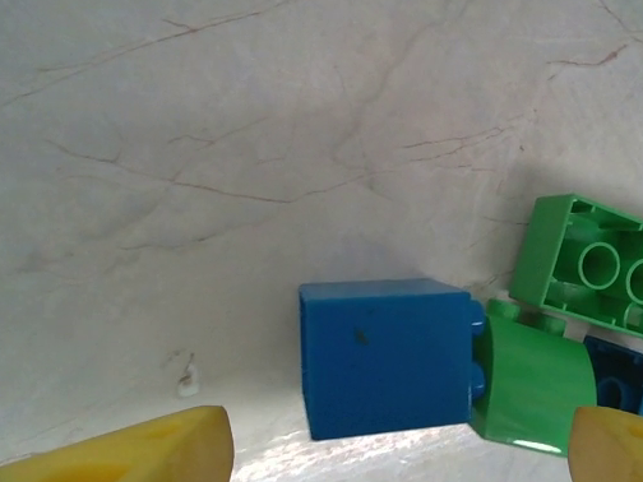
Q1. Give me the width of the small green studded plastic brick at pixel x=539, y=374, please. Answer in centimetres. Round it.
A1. 3 centimeters

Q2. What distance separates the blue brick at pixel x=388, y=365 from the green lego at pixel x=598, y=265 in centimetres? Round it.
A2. 7 centimeters

